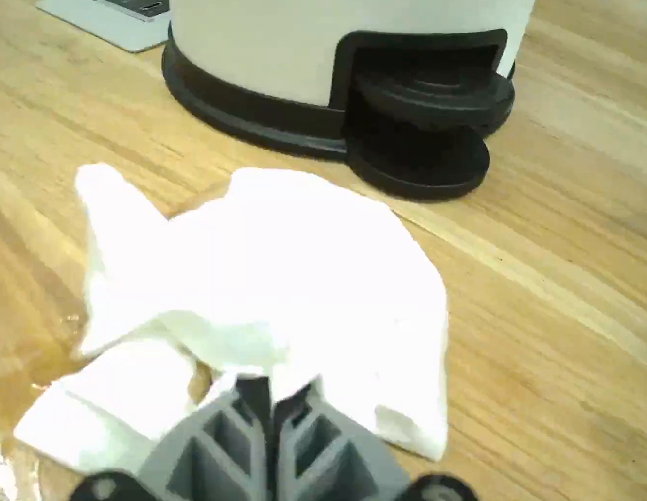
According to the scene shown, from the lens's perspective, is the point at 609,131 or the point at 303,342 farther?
the point at 609,131

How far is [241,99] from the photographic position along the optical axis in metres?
0.189

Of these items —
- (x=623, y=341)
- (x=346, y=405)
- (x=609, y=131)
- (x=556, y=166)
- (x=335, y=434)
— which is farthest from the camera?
(x=609, y=131)

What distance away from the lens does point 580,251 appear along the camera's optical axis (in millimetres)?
173

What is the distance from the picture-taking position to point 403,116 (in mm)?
160

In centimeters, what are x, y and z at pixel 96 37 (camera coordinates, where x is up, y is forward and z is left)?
(12.5, 25.6, 13.0)

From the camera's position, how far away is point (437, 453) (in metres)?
0.118

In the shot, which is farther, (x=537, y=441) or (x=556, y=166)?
(x=556, y=166)

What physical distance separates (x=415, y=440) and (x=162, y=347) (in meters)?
0.070

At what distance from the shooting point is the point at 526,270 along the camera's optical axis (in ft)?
0.533

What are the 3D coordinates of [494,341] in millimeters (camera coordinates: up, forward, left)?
(-27, 141, -51)

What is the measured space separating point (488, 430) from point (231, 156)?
0.134m

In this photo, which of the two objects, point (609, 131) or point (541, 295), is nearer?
point (541, 295)

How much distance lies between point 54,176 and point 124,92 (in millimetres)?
67

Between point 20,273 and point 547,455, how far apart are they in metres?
0.160

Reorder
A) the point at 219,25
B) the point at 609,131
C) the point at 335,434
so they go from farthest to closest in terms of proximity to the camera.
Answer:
the point at 609,131 > the point at 219,25 > the point at 335,434

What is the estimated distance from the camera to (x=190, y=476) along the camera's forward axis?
0.079 metres

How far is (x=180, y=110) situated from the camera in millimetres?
208

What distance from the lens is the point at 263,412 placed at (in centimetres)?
9.8

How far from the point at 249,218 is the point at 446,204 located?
0.258ft

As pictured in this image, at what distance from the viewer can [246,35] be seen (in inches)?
6.89

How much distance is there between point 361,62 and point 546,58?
0.188 meters

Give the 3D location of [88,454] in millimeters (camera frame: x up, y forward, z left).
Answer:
(-50, 105, 57)
